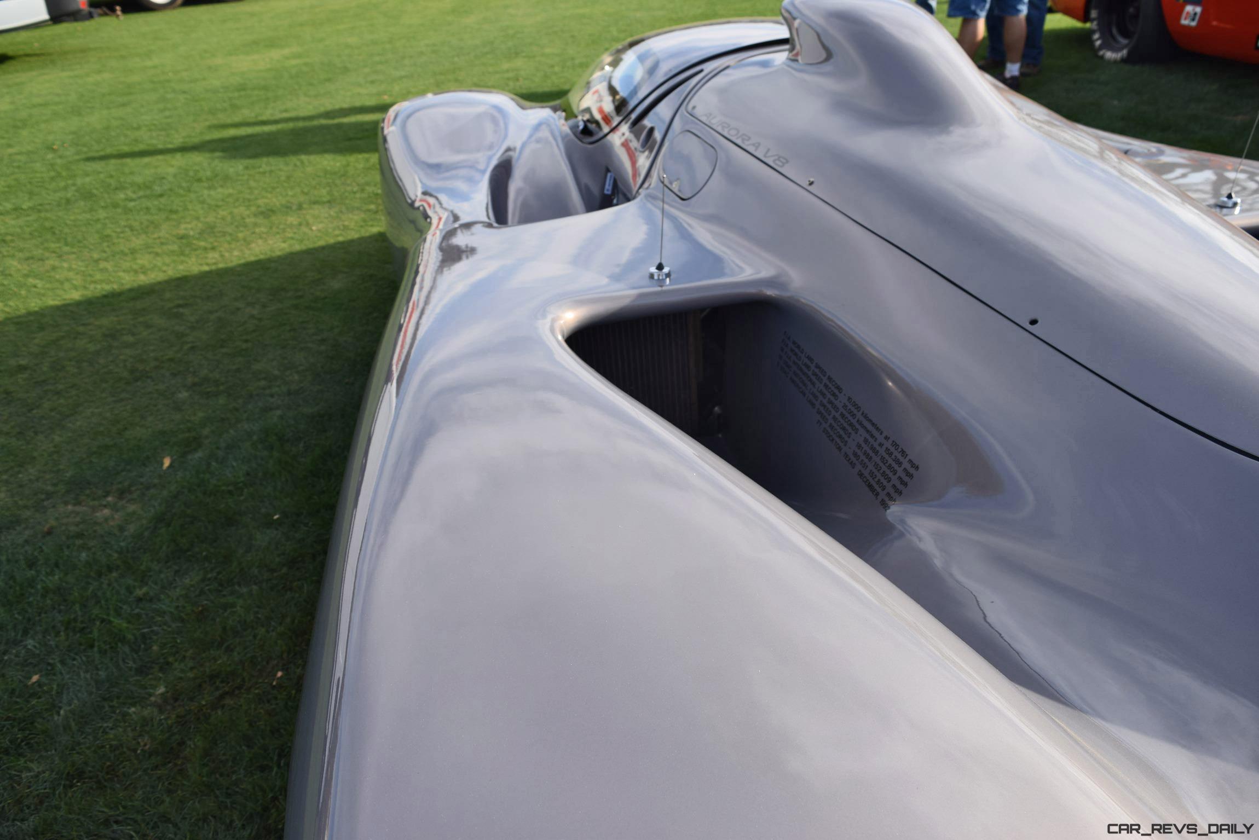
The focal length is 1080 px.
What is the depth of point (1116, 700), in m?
1.173
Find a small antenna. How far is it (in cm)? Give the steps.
Pixel: (660, 266)
Edge pixels: (661, 285), (662, 164)
Span in the image = √((662 - 661)² + (285 - 164)²) = 121 px
Real span ≈ 19.4 cm
Depth = focal length · real span / span in the image = 1080 · 19.4 / 121 = 173.2 cm
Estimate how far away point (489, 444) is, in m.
1.343
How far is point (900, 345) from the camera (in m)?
1.534
